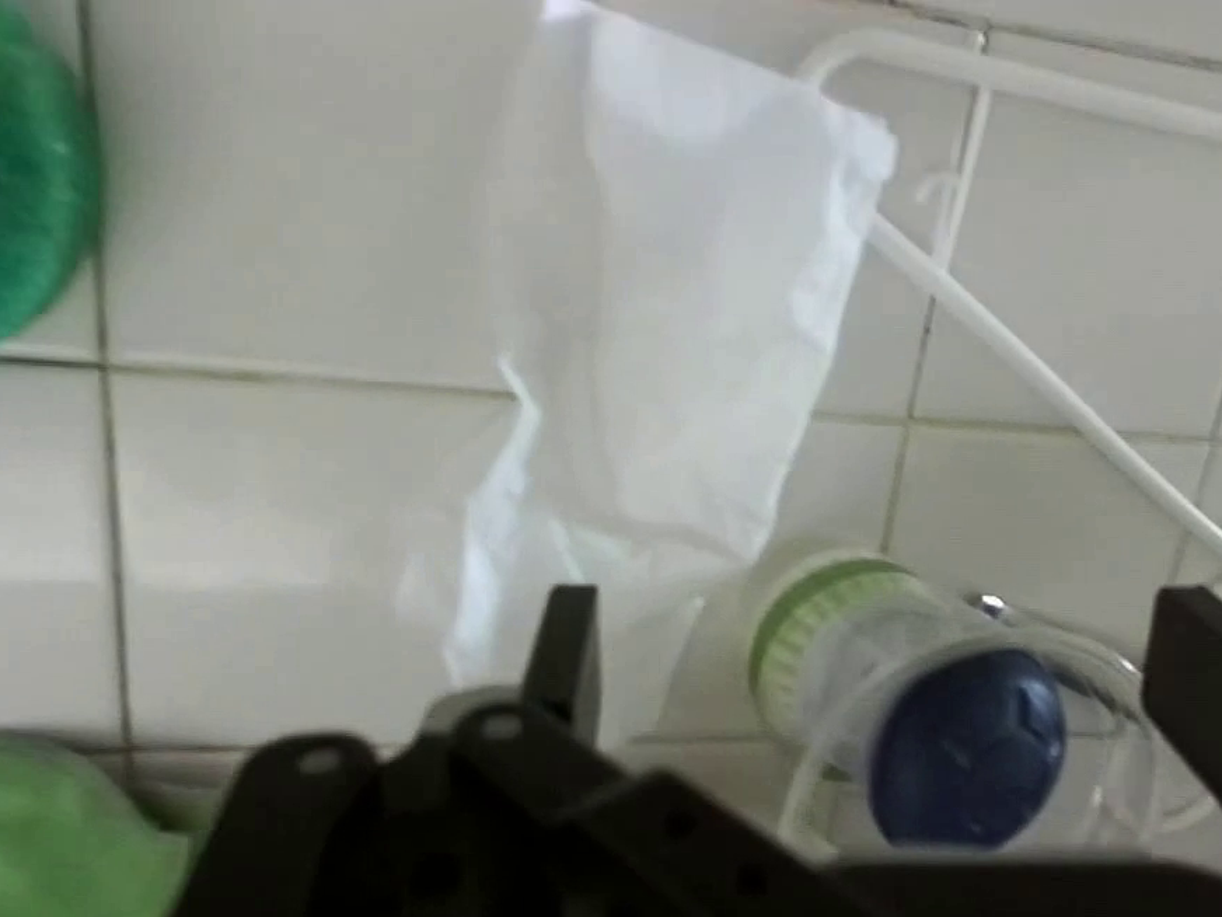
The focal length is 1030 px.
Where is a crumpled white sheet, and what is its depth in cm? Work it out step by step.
Location: (695, 310)
Endpoints: (496, 335), (802, 436)
Size in pixels = sqrt((802 - 496)^2 + (436 - 335)^2) = 322 px
Real size ≈ 8.4 cm
Distance = focal length * real size / size in pixels = 1030 * 8.4 / 322 = 26.9 cm
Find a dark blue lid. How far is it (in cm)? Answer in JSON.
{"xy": [967, 750], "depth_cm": 23.8}
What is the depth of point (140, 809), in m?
0.289
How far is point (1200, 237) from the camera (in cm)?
31.7
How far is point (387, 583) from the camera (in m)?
0.297
